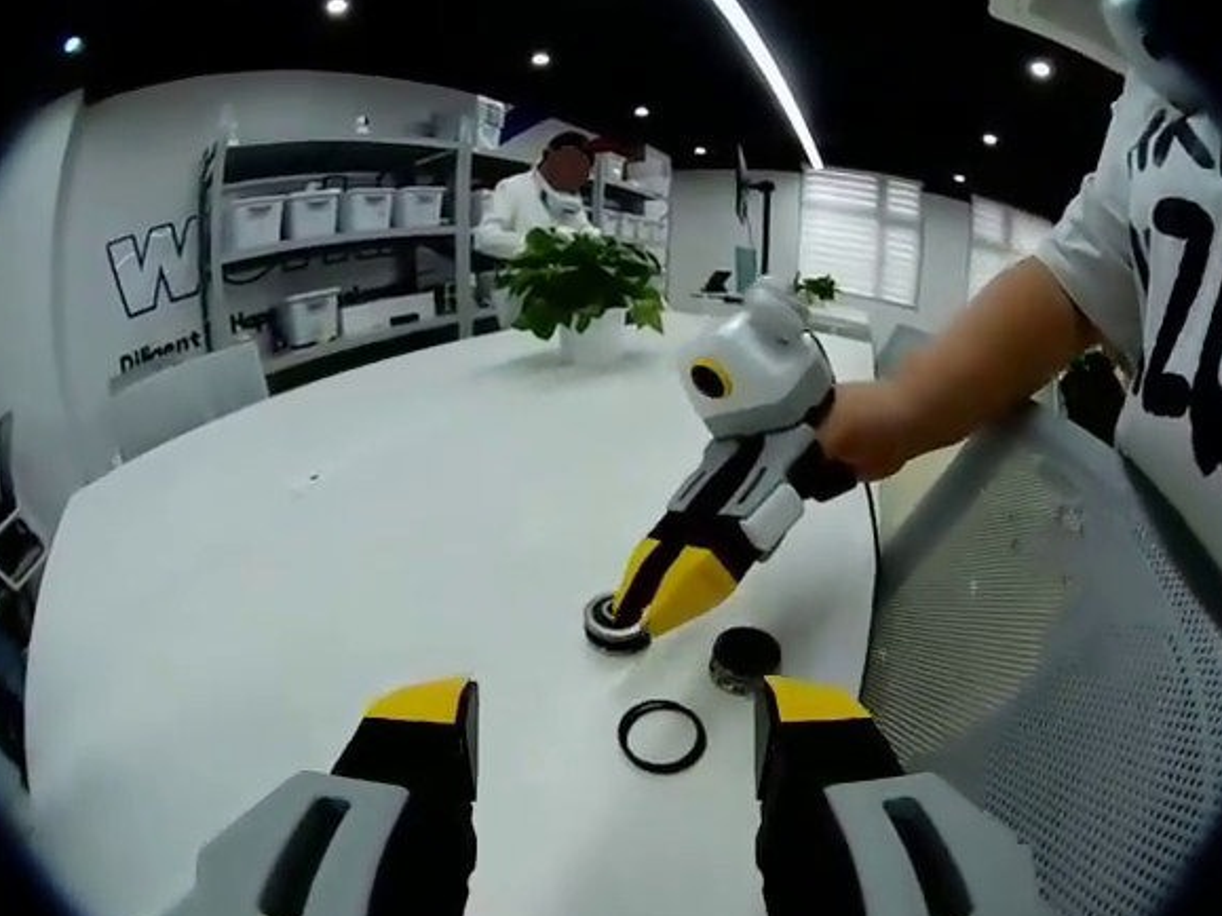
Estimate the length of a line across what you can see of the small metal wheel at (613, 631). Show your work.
Real span ~ 4.1 cm
Endpoints: (590, 604), (633, 653)
Apparent span = sqrt((633 - 590)**2 + (653 - 604)**2) = 65 px
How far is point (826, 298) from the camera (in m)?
3.890
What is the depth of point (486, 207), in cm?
220.6
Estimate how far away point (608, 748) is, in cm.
20.4
